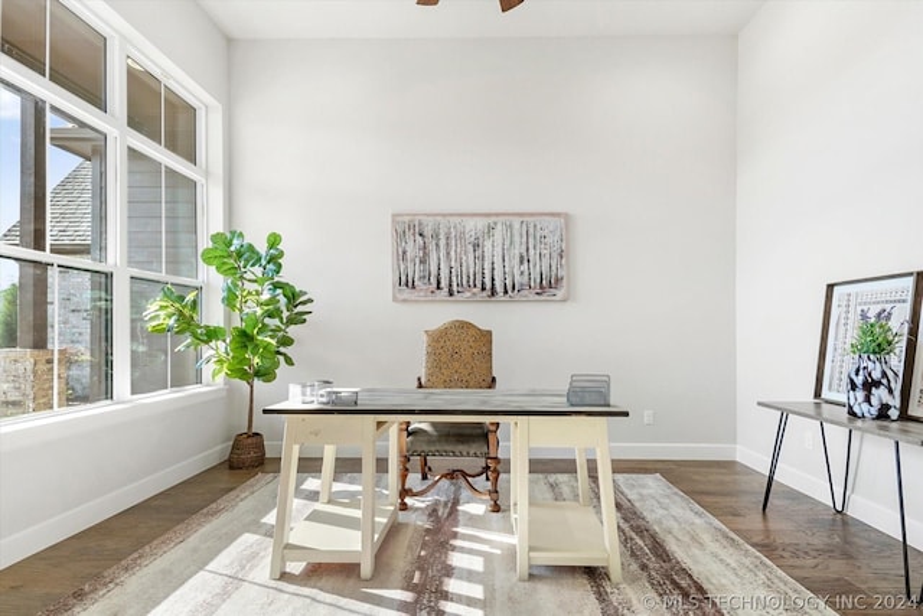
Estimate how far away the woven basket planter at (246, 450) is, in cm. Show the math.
Edge pixels: (227, 459), (265, 458)
Physical size ≈ 28.1 cm
Size in pixels = √((265 - 227)² + (459 - 458)²) = 38 px
Focal length ≈ 590 px
Depth = focal length · physical size / size in pixels = 590 · 28.1 / 38 = 436.3 cm
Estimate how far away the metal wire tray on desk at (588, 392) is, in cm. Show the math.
Edge pixels: (566, 390), (610, 390)
Physical size ≈ 18.4 cm
Size in pixels = 610 - 566 = 44 px
Depth = focal length · physical size / size in pixels = 590 · 18.4 / 44 = 246.7 cm
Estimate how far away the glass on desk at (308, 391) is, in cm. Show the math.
Edge pixels: (288, 391), (332, 386)
Physical size ≈ 19.9 cm
Size in pixels = √((332 - 288)² + (391 - 386)²) = 44 px
Depth = focal length · physical size / size in pixels = 590 · 19.9 / 44 = 266.8 cm
